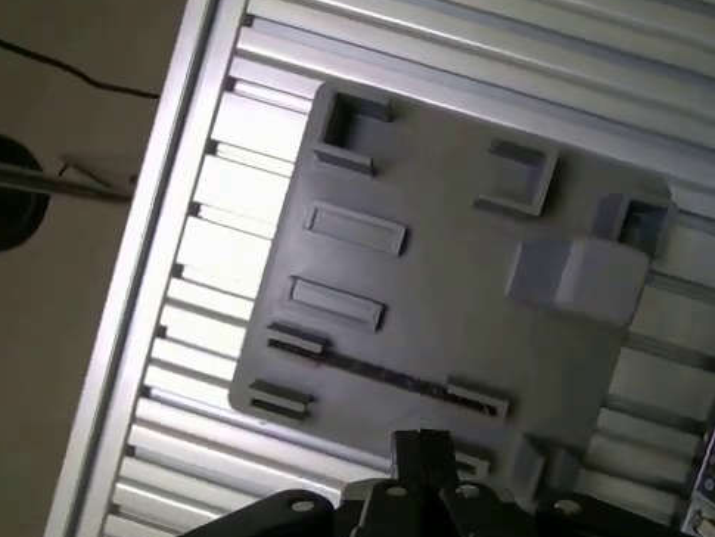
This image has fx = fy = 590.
Give me the depth of the spot at pixel [31, 419]. Roughly is fine.
117 cm
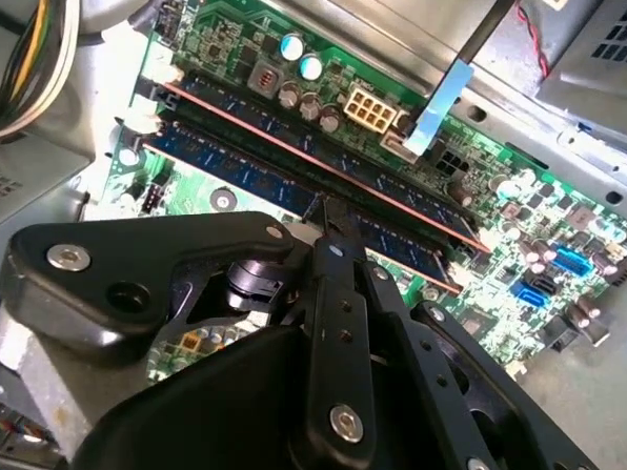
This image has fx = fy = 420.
Give me the depth of the spot at pixel [581, 200]. Roughly is fine.
19 cm
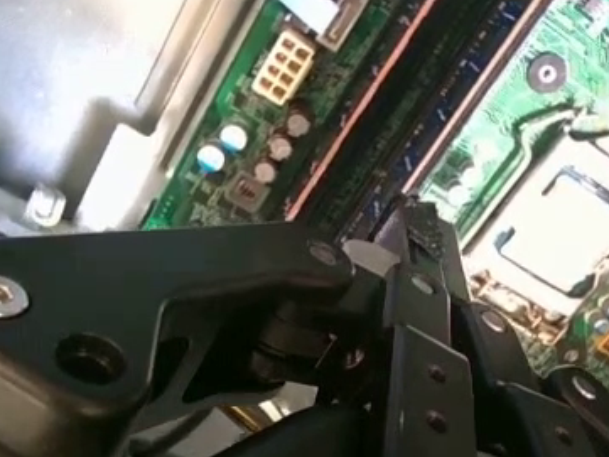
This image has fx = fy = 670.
Give me the depth of the spot at pixel [388, 2]. Roughly is fine.
19 cm
